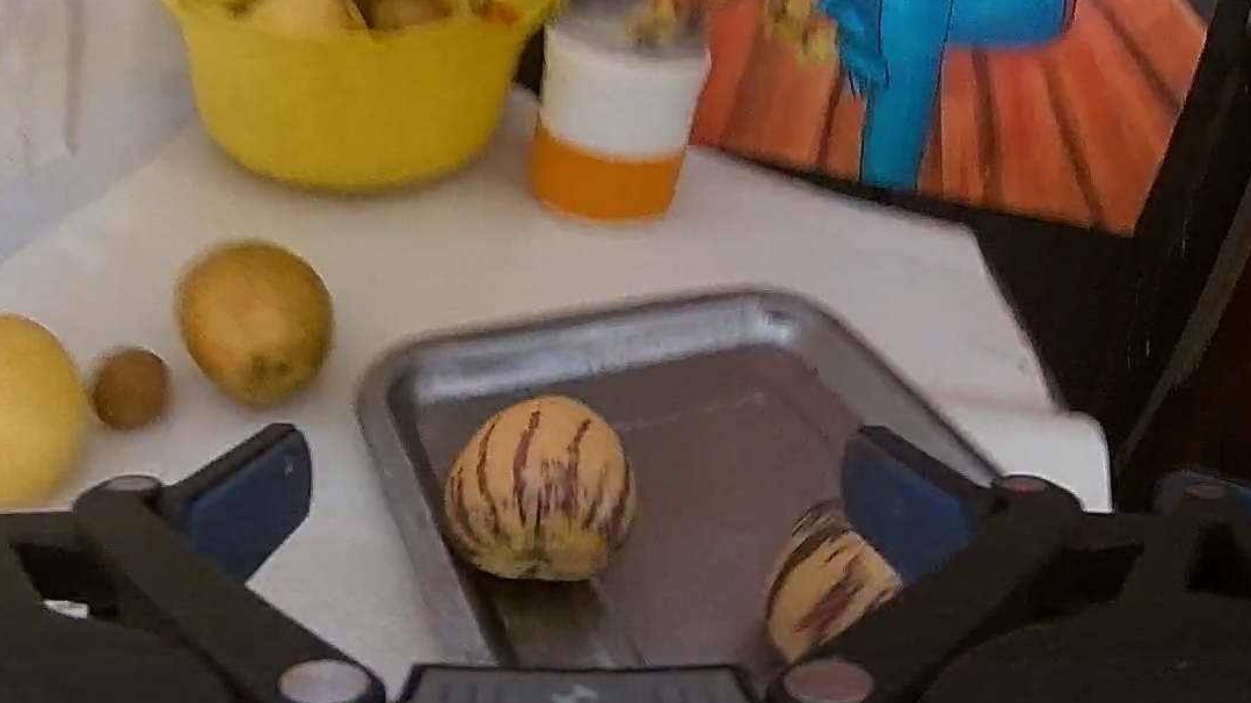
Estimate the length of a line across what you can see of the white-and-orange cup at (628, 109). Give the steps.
Real span ≈ 7.4 cm
Edge pixels: (540, 98), (693, 118)
Span in pixels = √((693 − 540)² + (118 − 98)²) = 154 px
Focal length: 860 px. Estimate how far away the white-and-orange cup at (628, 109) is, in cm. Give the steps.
Depth = focal length × real span ÷ span in pixels = 860 × 7.4 ÷ 154 = 41.3 cm
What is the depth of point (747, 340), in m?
0.349
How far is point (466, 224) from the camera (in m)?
0.409
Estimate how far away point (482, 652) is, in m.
0.192
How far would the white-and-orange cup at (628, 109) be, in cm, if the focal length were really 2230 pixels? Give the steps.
Depth = focal length × real span ÷ span in pixels = 2230 × 7.4 ÷ 154 = 107.2 cm
